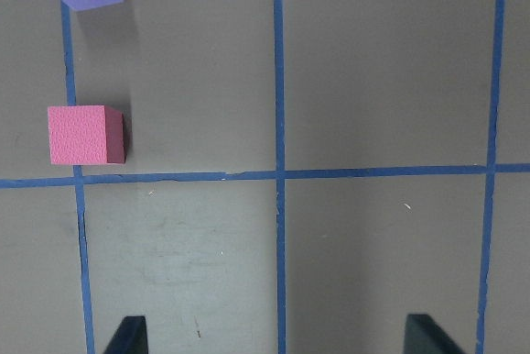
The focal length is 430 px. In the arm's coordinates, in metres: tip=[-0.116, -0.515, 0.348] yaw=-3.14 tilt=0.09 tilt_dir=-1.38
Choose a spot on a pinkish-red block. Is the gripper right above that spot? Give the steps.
Pinkish-red block: at (86, 135)
Going straight down, the gripper lands at: (266, 216)
Offset right in the image ≈ -0.185 m
Offset up in the image ≈ 0.092 m
Image right, in the arm's axes = (cos(yaw), sin(yaw)) = (cos(-3.14), sin(-3.14)) = (-1.000, -0.002)
Image up, in the arm's axes = (-sin(yaw), cos(yaw)) = (0.002, -1.000)
Move = offset right × image right + offset up × image up = -0.185 × (-1.000, -0.002) + 0.092 × (0.002, -1.000) = (0.185, -0.092) m
New position = tip + move = (-0.116, -0.515) + (0.185, -0.092) = (0.069, -0.607) m
Length of the move = √(0.185² + (-0.092)²) = 0.207 m
Lined up (within 0.02 m)? 0.207 ≥ 0.02, so no
